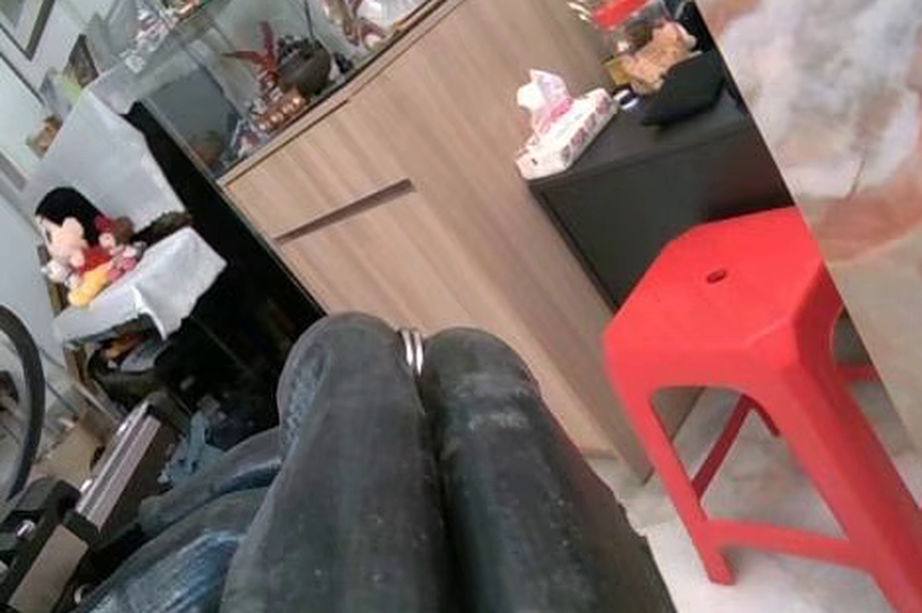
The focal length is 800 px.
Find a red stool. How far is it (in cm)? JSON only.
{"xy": [736, 309], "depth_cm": 78.7}
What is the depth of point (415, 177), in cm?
104.2
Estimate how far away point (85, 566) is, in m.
0.15
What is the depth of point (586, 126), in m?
1.02
